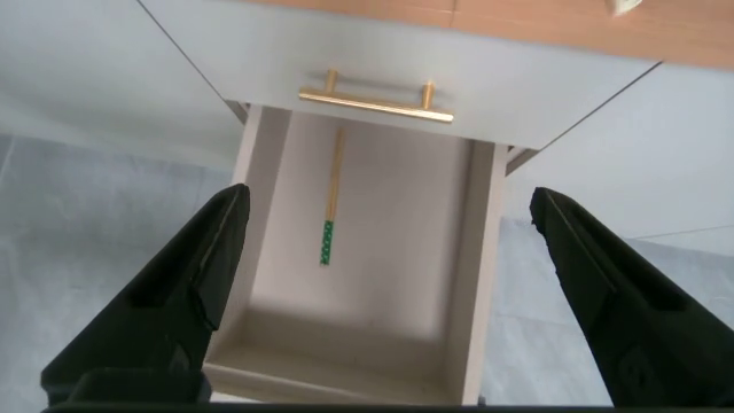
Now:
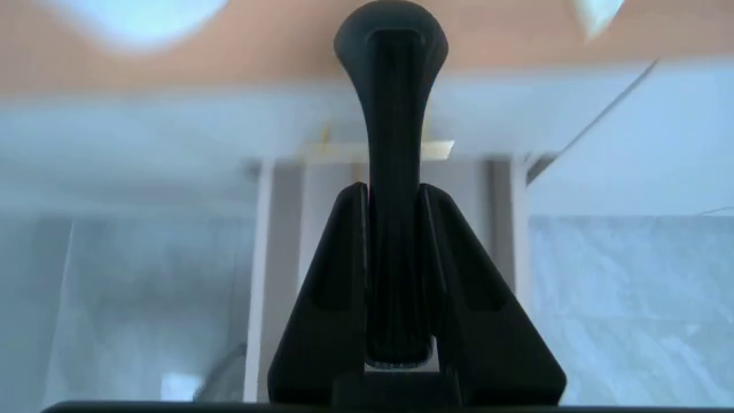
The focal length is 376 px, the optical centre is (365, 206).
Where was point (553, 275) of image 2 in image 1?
[502, 275]
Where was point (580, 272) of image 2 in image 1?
[527, 275]
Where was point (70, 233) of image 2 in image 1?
[6, 151]
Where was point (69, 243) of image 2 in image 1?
[3, 162]
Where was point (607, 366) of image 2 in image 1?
[534, 364]
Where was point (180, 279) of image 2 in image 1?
[128, 221]
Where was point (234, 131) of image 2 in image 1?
[236, 56]
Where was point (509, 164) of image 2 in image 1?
[493, 149]
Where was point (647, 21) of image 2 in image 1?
[666, 17]
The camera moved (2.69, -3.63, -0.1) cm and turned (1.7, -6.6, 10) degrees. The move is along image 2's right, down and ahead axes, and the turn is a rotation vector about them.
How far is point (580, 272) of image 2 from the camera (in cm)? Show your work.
In image 1: (527, 275)
Lens distortion: small
Corrected for the turn = (527, 275) rotated by (-1.7, 6.6, -10) degrees = (594, 256)
Shift in y = 256 − 272 = -16 px
Pixels from centre = 256 − 206 = 50 px
Depth = (focal length × move down − pixels from centre × move ahead) ÷ shift = (376 × (-3.63) − 50 × (-0.1)) ÷ (-16) = (-1364.88 − (-5)) ÷ (-16) = -1359.88 ÷ (-16) = 85.0 cm
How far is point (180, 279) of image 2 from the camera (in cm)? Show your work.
In image 1: (128, 221)
Lens distortion: small
Corrected for the turn = (128, 221) rotated by (-1.7, 6.6, -10) degrees = (190, 266)
Shift in y = 266 − 279 = -13 px
Pixels from centre = 266 − 206 = 60 px
Depth = (focal length × move down − pixels from centre × move ahead) ÷ shift = (376 × (-3.63) − 60 × (-0.1)) ÷ (-13) = (-1364.88 − (-6)) ÷ (-13) = -1358.88 ÷ (-13) = 104.5 cm
